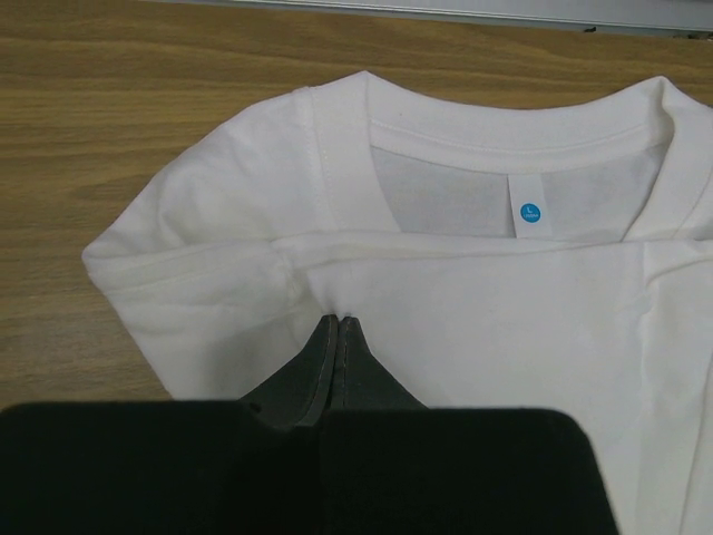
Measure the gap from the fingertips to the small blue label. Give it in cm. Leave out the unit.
9.5
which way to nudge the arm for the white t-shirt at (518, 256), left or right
right
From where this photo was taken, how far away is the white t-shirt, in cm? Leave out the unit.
17.5
